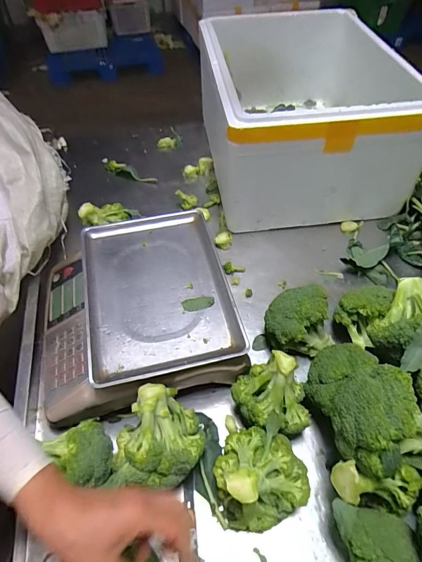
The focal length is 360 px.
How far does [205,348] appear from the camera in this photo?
0.57 m

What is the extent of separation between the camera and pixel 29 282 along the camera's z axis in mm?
734

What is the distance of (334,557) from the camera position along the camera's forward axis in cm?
49.2

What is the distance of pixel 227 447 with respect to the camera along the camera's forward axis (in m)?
0.52

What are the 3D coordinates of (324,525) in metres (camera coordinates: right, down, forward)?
(0.161, 0.347, 0.516)

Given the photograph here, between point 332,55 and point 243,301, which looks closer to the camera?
point 243,301

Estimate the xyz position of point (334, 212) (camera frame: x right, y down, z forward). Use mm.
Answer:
(286, -158, 839)

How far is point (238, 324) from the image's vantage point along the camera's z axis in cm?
59.4

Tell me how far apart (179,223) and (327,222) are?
0.37 meters

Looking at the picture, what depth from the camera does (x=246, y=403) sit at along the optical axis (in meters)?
0.55

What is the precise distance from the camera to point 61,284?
722 mm

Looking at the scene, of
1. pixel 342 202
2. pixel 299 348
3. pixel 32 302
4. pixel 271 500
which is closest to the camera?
pixel 271 500

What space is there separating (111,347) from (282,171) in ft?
1.57

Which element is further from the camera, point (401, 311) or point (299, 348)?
point (299, 348)

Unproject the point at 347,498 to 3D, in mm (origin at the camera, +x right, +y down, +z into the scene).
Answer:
(173, 276, 461)

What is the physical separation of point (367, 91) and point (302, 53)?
258 mm

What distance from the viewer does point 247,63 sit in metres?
1.03

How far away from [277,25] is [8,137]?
2.361ft

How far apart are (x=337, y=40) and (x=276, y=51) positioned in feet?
0.55

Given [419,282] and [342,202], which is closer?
[419,282]

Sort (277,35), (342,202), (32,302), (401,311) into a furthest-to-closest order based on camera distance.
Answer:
(277,35), (342,202), (32,302), (401,311)

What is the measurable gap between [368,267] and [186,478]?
0.54m

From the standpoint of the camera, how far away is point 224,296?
2.050 ft
